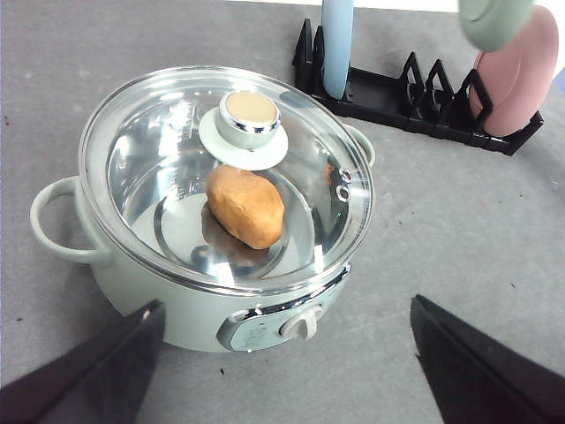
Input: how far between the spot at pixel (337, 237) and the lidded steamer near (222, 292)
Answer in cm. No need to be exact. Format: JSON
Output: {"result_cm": 12}
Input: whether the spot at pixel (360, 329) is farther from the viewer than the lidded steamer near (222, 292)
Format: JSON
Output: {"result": true}
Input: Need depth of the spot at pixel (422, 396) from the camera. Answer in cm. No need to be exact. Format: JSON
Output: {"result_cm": 41}
